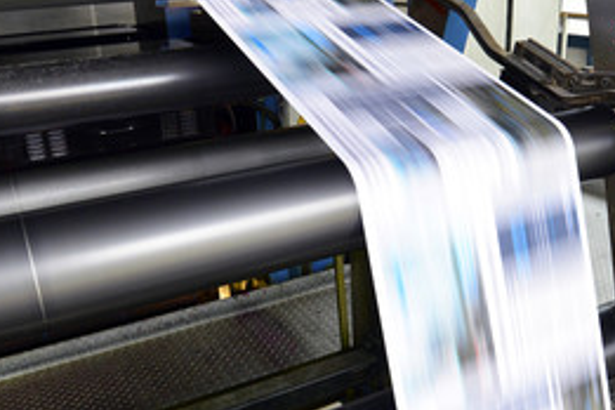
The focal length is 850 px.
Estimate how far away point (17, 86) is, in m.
1.66
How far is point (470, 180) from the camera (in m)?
1.36
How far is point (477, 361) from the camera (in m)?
1.37
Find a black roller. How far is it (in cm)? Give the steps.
Pixel: (597, 140)
Endpoints: (580, 109), (613, 170)
Apparent size = √((613 − 580)² + (170 − 109)²) = 69 px
Physical size ≈ 12.7 cm
Depth = focal length × physical size / apparent size = 850 × 12.7 / 69 = 156.4 cm
